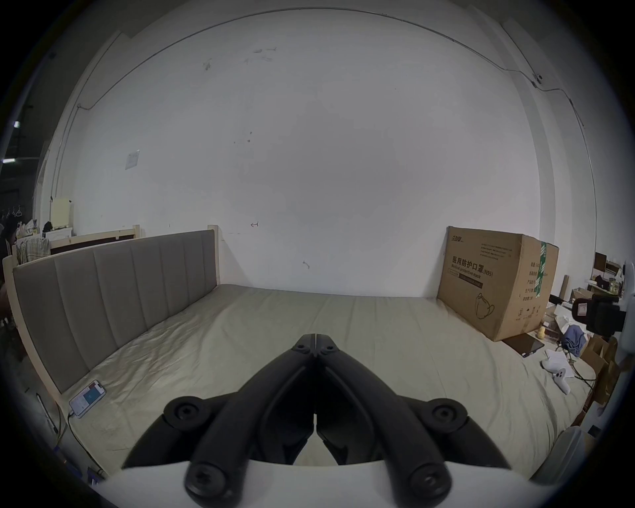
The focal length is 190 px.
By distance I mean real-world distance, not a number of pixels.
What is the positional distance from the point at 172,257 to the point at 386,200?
1175 millimetres

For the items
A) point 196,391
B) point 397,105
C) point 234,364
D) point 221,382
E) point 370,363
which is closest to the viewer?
point 196,391

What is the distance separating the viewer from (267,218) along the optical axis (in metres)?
1.092

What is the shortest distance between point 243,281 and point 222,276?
0.529 ft

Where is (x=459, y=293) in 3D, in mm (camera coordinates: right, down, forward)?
(836, 228, 893)

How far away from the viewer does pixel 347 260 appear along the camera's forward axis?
1124 millimetres

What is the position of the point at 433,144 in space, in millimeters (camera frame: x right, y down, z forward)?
(774, -744, 964)

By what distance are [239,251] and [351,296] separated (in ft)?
2.464

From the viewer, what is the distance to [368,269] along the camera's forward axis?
1.129m

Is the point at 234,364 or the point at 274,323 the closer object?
the point at 234,364

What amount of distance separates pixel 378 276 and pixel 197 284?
1062 mm

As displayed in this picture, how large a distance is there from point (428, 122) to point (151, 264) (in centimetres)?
174.6

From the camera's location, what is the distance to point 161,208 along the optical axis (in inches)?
42.41

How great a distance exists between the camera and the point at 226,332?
625 millimetres

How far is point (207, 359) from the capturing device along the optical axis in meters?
0.456

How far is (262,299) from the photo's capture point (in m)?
0.967

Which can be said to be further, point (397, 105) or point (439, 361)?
point (397, 105)

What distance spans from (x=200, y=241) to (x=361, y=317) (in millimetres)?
932

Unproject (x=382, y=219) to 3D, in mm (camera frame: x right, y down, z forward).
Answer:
(385, -213, 1074)

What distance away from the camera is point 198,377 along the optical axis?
0.376m

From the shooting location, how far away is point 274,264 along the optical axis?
1138 mm

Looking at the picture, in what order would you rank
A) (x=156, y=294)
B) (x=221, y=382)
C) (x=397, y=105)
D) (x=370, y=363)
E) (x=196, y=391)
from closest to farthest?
(x=196, y=391) → (x=221, y=382) → (x=370, y=363) → (x=156, y=294) → (x=397, y=105)
